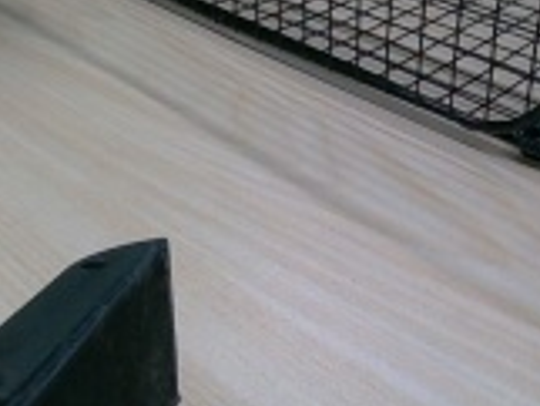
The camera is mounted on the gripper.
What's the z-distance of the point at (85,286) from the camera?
I'd estimate 8.0 cm.

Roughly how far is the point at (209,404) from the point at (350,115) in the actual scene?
Straight line: 12.3 cm.

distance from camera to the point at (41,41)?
Somewhere near 31.2 cm.

